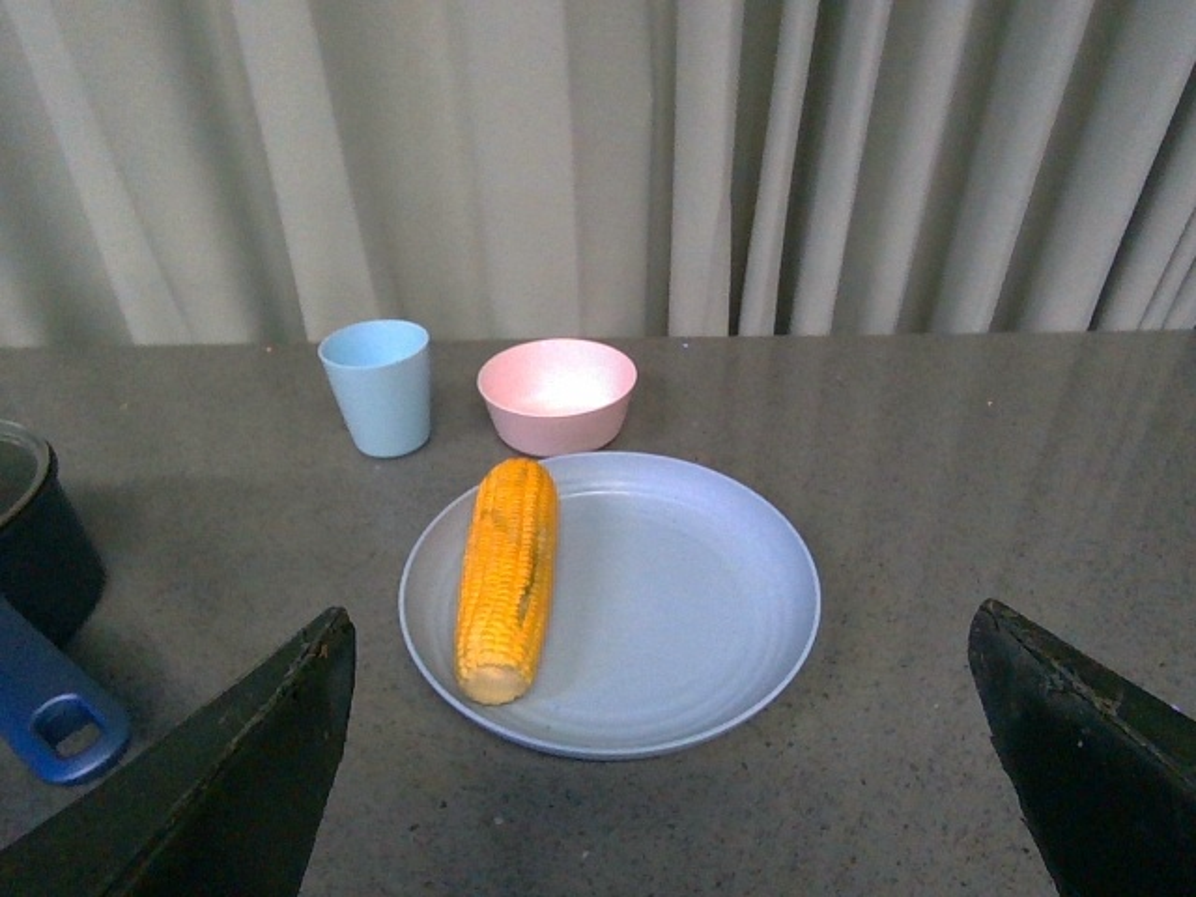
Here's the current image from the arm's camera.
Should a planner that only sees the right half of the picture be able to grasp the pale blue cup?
No
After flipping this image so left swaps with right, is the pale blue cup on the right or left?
Right
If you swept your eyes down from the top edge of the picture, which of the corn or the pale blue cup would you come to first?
The pale blue cup
